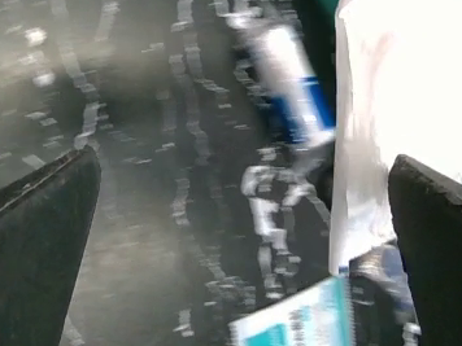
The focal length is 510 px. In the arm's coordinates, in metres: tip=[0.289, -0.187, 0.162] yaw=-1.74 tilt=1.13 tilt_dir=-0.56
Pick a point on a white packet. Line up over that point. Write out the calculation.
White packet: pixel (439, 13)
Spot straight below the gripper: (67, 160)
Offset right in the image ≈ 0.045 m
Offset up in the image ≈ 0.045 m
Image right, in the arm's axes = (cos(yaw), sin(yaw)) = (cos(-1.74), sin(-1.74)) = (-0.168, -0.986)
Image up, in the arm's axes = (-sin(yaw), cos(yaw)) = (0.986, -0.168)
Move = offset right · image right + offset up · image up = 0.045 · (-0.168, -0.986) + 0.045 · (0.986, -0.168) = (0.037, -0.052) m
Target = tip + move = (0.289, -0.187) + (0.037, -0.052) = (0.326, -0.239) m
Length of the move = √(0.037² + (-0.052)²) = 0.064 m
Already lined up (within 0.02 m)? 0.064 ≥ 0.02, so no
